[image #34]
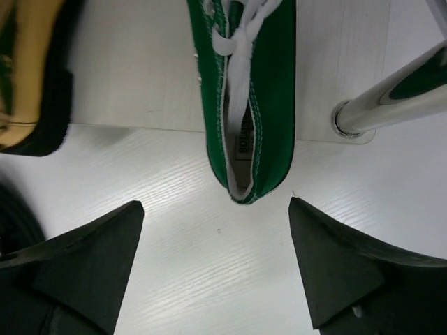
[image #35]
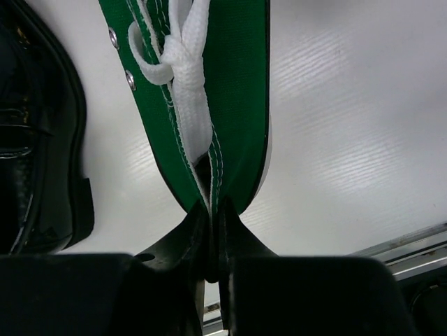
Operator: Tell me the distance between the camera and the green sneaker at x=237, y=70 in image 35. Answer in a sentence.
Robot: The green sneaker at x=237, y=70 in image 35 lies at roughly 12.5 centimeters from the camera.
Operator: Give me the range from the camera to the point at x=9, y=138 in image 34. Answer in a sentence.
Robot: The z-distance from the camera to the point at x=9, y=138 in image 34 is 21.3 centimeters.
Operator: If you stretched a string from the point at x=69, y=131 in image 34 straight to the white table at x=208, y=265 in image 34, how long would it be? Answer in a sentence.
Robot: Going straight from the point at x=69, y=131 in image 34 to the white table at x=208, y=265 in image 34 covers 22.6 centimeters.
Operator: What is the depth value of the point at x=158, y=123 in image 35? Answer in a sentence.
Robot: The point at x=158, y=123 in image 35 sits 13.2 centimeters from the camera.
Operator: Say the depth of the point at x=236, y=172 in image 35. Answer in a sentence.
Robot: From the look of it, the point at x=236, y=172 in image 35 is 13.6 centimeters from the camera.
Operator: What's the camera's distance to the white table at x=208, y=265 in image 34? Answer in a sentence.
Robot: The camera's distance to the white table at x=208, y=265 in image 34 comes out to 30.8 centimeters.
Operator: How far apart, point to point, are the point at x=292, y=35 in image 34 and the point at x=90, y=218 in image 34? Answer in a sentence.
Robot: In the real scene, the point at x=292, y=35 in image 34 and the point at x=90, y=218 in image 34 are separated by 29.0 centimeters, point to point.
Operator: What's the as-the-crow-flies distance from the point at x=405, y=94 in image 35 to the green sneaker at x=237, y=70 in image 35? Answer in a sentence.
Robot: Measured in 3D, the distance from the point at x=405, y=94 in image 35 to the green sneaker at x=237, y=70 in image 35 is 21.5 centimeters.
